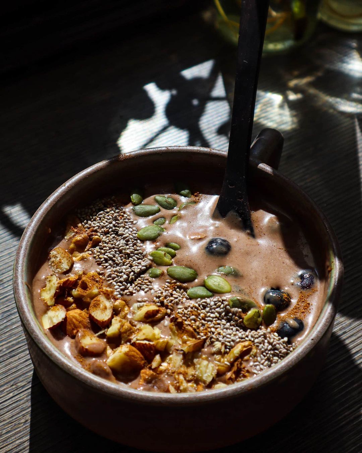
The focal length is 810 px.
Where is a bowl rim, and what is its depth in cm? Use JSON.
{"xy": [167, 397], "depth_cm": 28.2}
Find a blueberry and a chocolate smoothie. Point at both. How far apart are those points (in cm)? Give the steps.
Blueberry: at (290, 328), depth ~ 32.0 cm
Chocolate smoothie: at (177, 291), depth ~ 33.2 cm
Gap across the image ~ 4.7 cm
Depth gap = 33.2 - 32.0 = 1.2 cm
Distance = sqrt(gap across the image**2 + depth gap**2) = sqrt(4.7**2 + 1.2**2) = 4.9 cm
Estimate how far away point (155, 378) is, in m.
0.306
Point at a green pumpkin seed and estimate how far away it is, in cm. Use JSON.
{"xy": [182, 273], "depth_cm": 33.6}
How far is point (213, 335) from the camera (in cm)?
31.8
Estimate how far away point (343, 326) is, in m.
0.369
